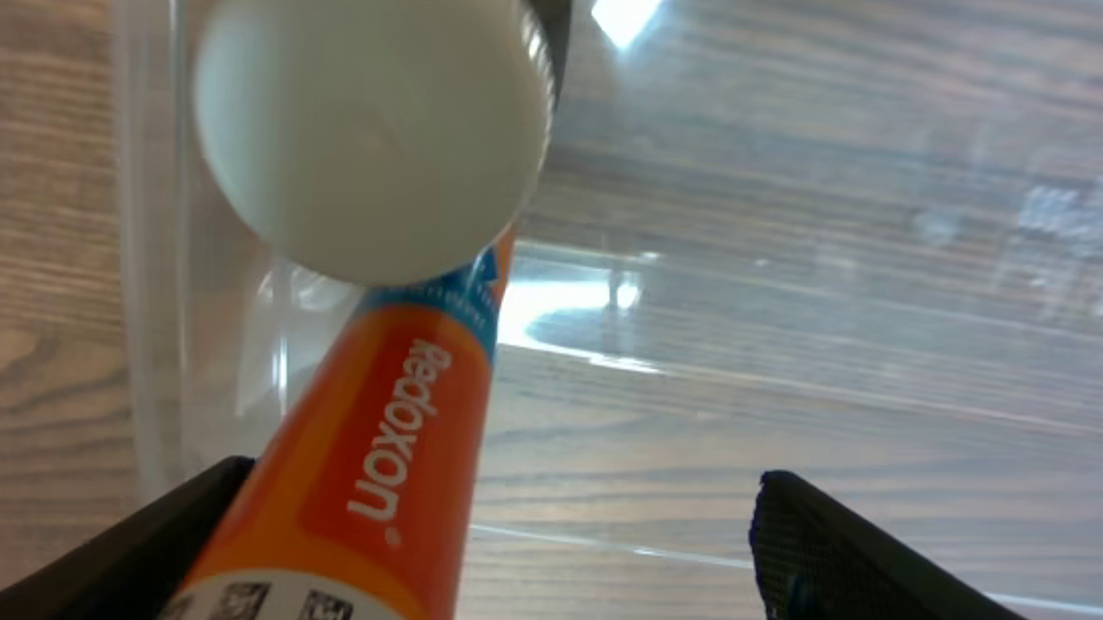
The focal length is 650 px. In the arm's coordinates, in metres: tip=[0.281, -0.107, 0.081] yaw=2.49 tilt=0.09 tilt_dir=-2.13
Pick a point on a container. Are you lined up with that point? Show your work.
Container: at (829, 295)
Going straight down, the gripper lands at: (508, 267)
Offset right in the picture: about 0.091 m
Offset up in the picture: about -0.007 m
Picture right, in the arm's axes = (cos(yaw), sin(yaw)) = (cos(2.49), sin(2.49)) = (-0.795, 0.606)
Picture up, in the arm's axes = (-sin(yaw), cos(yaw)) = (-0.606, -0.795)
Move = offset right * picture right + offset up * picture up = 0.091 * (-0.795, 0.606) + (-0.007) * (-0.606, -0.795) = (-0.068, 0.061) m
Target = tip + move = (0.281, -0.107) + (-0.068, 0.061) = (0.213, -0.046) m
Distance to move = sqrt((-0.068)^2 + 0.061^2) = 0.091 m
Lined up (within 0.02 m)? 0.091 >= 0.02, so no
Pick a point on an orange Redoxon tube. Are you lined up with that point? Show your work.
Orange Redoxon tube: at (333, 550)
Going straight down, the gripper lands at: (508, 267)
Offset right in the picture: about -0.017 m
Offset up in the picture: about 0.014 m (measured in the arm's xy plane; from this camera angle, the point appears below the landing spot)
Picture right, in the arm's axes = (cos(yaw), sin(yaw)) = (cos(2.49), sin(2.49)) = (-0.795, 0.606)
Picture up, in the arm's axes = (-sin(yaw), cos(yaw)) = (-0.606, -0.795)
Move = offset right * picture right + offset up * picture up = -0.017 * (-0.795, 0.606) + 0.014 * (-0.606, -0.795) = (0.005, -0.021) m
Target = tip + move = (0.281, -0.107) + (0.005, -0.021) = (0.286, -0.128) m
Distance to move = sqrt(0.005^2 + (-0.021)^2) = 0.022 m
Lined up (within 0.02 m)? 0.022 >= 0.02, so no
